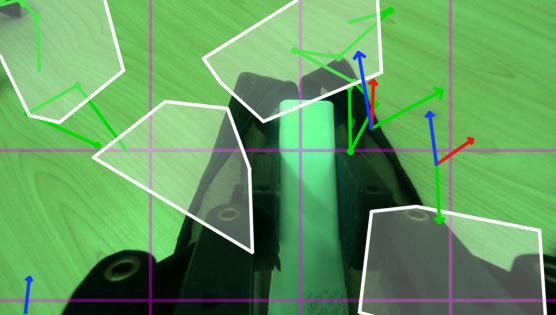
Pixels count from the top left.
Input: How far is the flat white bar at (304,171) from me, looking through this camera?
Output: 101 millimeters
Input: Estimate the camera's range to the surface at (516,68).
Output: 211 millimeters
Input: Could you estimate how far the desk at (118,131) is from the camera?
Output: 226 millimeters
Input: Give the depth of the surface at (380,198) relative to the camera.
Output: 74 millimeters
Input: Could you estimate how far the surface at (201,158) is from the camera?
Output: 208 millimeters
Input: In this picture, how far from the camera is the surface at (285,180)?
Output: 99 millimeters
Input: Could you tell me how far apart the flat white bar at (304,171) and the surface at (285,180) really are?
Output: 8 millimeters
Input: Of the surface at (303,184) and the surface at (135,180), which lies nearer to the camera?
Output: the surface at (303,184)
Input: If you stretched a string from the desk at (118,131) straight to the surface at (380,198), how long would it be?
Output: 218 millimeters
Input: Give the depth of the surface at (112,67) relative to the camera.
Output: 254 millimeters
